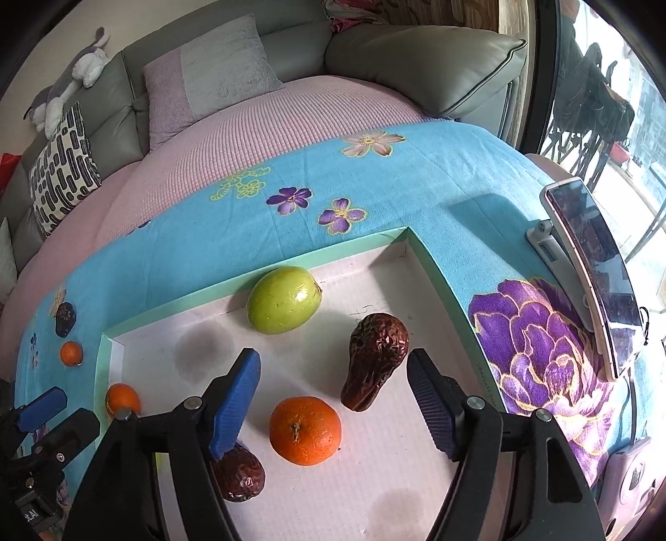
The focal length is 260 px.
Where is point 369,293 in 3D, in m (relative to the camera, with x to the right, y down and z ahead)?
(0.026, 0.005, 0.177)

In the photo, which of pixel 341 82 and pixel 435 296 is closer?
pixel 435 296

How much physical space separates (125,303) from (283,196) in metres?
0.222

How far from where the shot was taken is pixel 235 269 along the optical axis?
21.2cm

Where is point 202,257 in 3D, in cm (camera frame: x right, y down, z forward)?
(-12.8, -2.8, 22.9)

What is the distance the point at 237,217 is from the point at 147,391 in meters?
0.192

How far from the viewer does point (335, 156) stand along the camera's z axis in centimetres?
27.8

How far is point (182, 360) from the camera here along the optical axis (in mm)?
173

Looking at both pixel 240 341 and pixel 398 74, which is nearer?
pixel 240 341

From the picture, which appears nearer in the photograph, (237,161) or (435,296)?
(435,296)

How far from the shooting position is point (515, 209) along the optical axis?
0.195 meters

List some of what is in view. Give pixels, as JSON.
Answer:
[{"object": "stand", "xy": [563, 265]}, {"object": "plush toy", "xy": [79, 75]}]

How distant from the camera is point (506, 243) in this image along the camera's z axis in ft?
0.580

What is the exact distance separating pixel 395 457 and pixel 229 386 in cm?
10.2

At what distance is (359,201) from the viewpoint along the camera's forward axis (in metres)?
0.229

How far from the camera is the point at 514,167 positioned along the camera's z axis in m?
0.224

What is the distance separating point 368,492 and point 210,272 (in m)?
0.215

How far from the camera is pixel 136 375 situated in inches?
6.75
